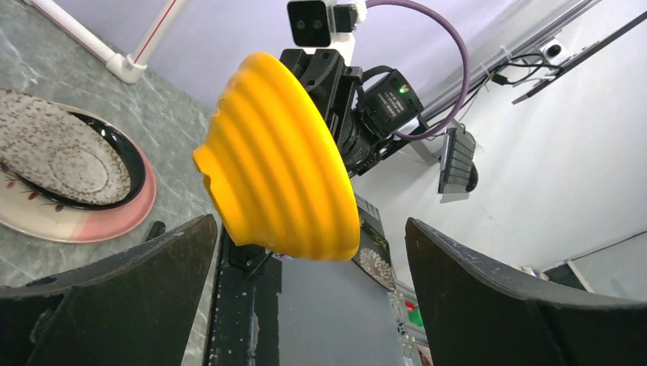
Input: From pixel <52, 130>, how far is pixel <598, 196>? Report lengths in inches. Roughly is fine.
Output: 75 in
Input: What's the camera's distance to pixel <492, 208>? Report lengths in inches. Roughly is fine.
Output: 58 in
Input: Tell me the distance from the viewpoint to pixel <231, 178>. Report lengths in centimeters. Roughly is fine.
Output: 15 cm
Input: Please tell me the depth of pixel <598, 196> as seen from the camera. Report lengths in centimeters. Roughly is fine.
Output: 147 cm
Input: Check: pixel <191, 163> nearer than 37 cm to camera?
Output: no
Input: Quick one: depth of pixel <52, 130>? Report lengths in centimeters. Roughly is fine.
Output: 40 cm
